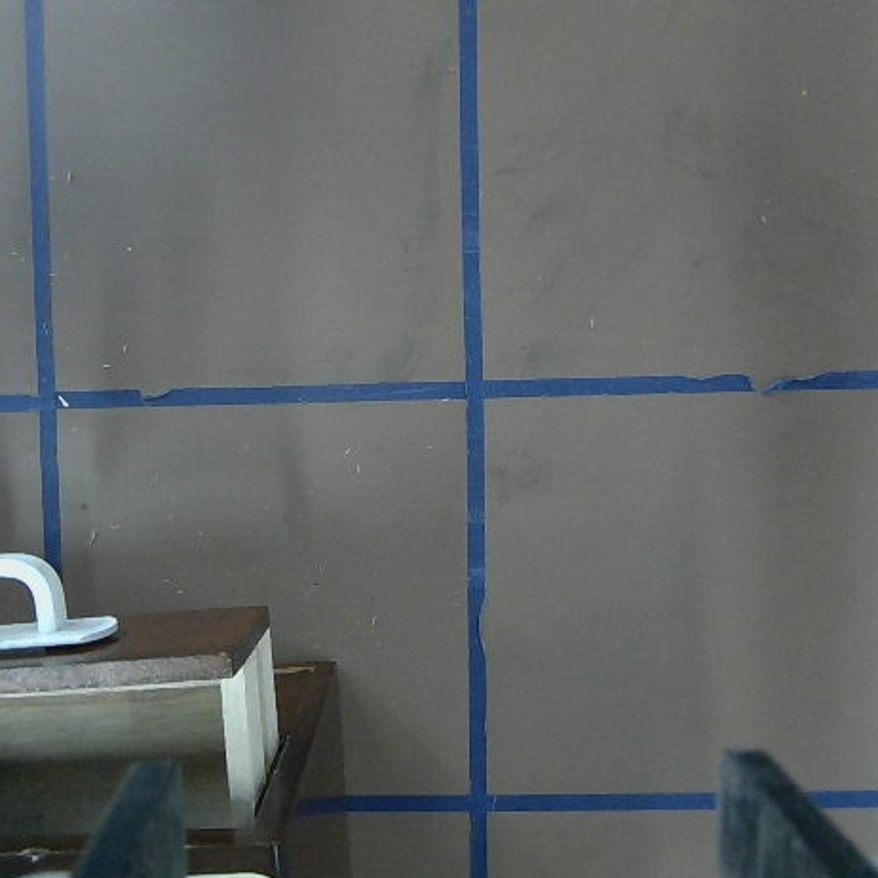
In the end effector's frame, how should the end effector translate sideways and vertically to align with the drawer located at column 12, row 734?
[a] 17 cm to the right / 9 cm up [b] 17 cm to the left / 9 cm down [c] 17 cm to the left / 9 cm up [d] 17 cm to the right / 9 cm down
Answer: b
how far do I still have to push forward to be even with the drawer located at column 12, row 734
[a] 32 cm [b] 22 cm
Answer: b
